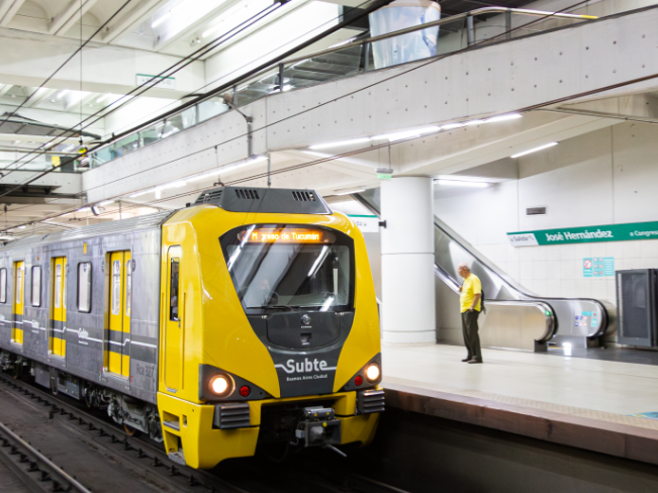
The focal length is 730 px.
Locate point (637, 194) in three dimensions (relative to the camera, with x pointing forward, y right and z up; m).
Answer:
(13.31, 5.52, 0.92)

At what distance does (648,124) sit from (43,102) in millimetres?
20548

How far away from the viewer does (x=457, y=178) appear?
15.1 m

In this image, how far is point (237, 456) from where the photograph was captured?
21.1 ft

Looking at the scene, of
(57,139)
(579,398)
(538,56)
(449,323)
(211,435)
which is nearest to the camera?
(211,435)

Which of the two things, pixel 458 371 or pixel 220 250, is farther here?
pixel 458 371

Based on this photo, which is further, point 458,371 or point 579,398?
point 458,371

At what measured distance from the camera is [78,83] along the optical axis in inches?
736

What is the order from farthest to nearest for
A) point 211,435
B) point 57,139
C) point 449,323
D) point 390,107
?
point 57,139 → point 449,323 → point 390,107 → point 211,435

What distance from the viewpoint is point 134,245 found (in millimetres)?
7799

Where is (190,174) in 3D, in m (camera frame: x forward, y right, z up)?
(17.02, -3.20, 1.65)

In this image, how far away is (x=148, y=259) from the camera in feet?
24.4

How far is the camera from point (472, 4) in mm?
17420

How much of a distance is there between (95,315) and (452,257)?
938cm

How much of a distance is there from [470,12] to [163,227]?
6150mm

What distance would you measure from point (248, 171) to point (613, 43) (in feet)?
30.0

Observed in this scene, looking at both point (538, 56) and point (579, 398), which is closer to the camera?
point (579, 398)

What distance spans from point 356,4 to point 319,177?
3.98 meters

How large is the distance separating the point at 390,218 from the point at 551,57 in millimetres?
5246

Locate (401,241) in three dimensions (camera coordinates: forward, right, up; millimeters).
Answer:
(14206, 1397, 75)

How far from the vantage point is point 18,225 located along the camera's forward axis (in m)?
31.7

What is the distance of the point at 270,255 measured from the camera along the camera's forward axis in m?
6.96

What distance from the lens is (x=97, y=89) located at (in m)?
19.1
